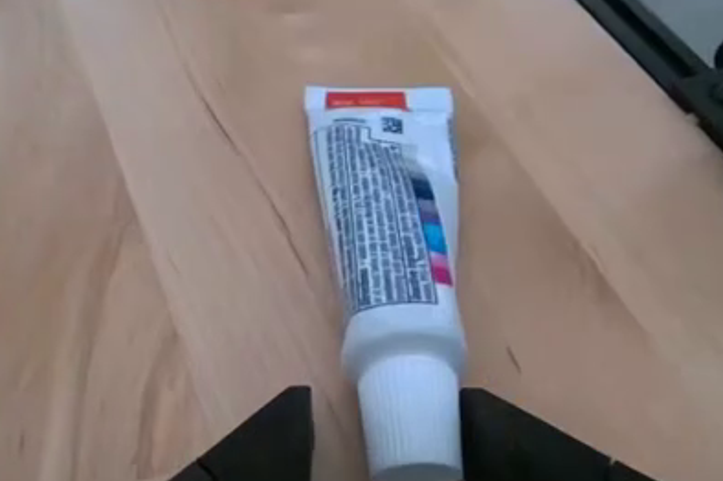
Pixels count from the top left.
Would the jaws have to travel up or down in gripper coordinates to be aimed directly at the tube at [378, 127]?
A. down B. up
B

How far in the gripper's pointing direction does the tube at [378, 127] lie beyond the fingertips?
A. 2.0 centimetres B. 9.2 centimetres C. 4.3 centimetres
C

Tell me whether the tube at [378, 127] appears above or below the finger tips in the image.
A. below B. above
B

